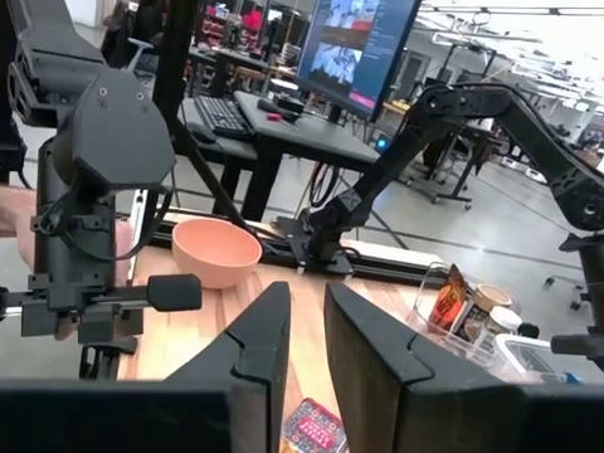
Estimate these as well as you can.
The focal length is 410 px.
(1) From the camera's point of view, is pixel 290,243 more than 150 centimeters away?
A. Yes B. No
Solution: B
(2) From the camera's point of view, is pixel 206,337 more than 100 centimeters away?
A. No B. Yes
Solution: A
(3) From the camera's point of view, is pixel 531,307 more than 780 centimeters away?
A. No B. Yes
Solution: A
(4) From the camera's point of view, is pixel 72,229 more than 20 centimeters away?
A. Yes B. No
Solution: A
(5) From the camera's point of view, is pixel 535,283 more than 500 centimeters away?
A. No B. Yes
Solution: A
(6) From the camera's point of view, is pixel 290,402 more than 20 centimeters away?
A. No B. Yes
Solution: B
